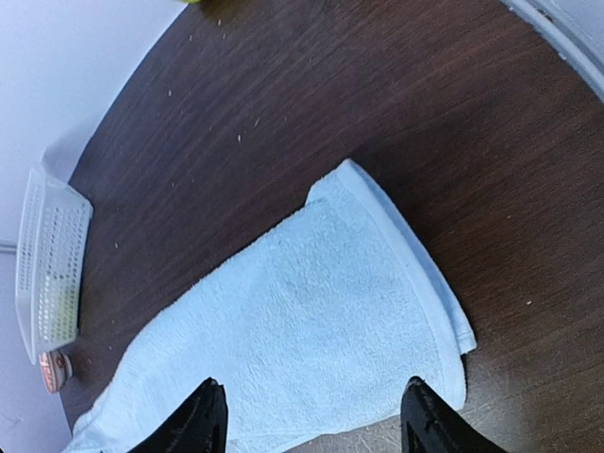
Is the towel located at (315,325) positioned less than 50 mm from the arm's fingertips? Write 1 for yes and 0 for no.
0
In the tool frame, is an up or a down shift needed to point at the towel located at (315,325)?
down
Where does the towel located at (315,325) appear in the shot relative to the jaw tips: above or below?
above
